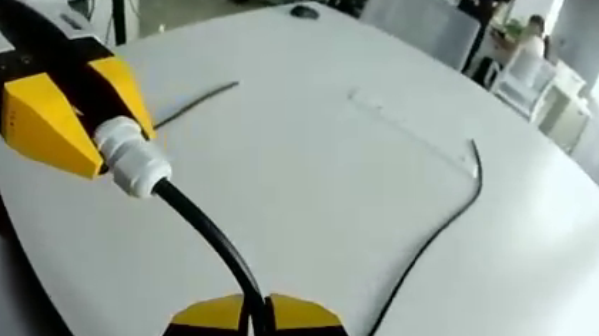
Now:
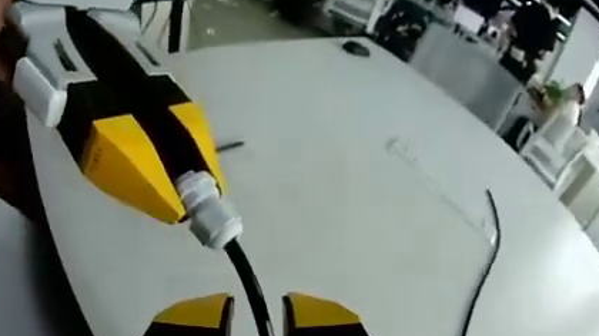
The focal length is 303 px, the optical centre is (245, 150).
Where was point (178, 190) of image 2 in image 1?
[95, 139]
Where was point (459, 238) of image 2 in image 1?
[439, 179]
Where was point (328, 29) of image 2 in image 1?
[276, 1]
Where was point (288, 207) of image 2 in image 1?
[252, 172]
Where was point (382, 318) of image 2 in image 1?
[372, 270]
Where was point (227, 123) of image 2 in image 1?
[174, 99]
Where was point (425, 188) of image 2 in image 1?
[394, 134]
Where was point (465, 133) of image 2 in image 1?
[428, 77]
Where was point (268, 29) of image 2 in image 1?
[216, 10]
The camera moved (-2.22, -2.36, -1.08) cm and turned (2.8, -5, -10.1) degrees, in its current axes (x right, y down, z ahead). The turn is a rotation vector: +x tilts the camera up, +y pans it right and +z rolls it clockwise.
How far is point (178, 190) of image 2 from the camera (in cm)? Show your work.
Same point in image 1: (95, 139)
Lens distortion: too large to triangulate
Depth ≈ 12.0 cm
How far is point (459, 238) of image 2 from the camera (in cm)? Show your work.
Same point in image 1: (439, 179)
Lens distortion: too large to triangulate
Depth ≈ 40.8 cm
